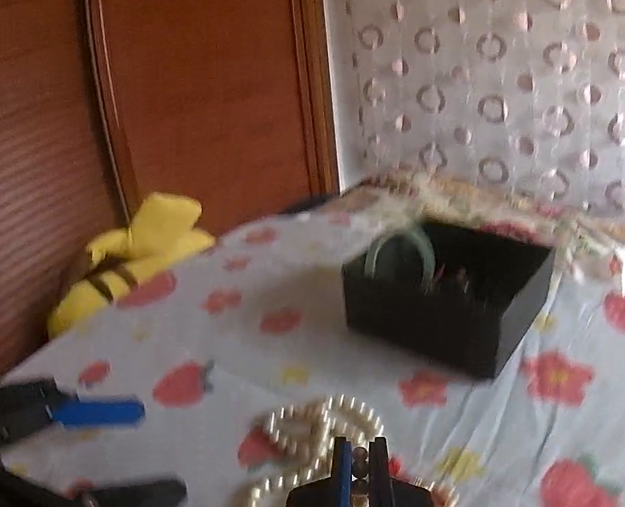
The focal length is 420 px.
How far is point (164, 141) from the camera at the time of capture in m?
0.974

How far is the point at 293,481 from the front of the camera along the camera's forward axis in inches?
8.12

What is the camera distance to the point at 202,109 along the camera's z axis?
1051mm

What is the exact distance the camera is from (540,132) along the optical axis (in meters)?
1.777

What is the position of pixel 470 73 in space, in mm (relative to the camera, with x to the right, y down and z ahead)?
(735, -933, 1869)

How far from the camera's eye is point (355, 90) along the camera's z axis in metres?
2.273

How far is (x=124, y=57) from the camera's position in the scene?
2.708ft

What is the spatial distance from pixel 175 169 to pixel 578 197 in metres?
1.788

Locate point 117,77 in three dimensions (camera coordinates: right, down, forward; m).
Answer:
(-0.439, -0.416, 0.826)

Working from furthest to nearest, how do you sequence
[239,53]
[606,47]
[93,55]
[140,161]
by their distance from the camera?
1. [606,47]
2. [239,53]
3. [140,161]
4. [93,55]

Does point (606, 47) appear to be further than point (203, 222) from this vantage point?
Yes

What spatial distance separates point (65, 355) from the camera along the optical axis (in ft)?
1.203

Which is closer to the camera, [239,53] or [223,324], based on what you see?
[223,324]

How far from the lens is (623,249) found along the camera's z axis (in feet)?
3.155

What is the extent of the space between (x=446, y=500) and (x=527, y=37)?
2073 millimetres

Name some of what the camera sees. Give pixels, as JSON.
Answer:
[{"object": "pale green bangle", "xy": [403, 252]}, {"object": "wooden wardrobe", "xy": [19, 91]}]

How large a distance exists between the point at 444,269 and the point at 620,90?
182.5 cm

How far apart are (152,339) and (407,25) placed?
2117 millimetres
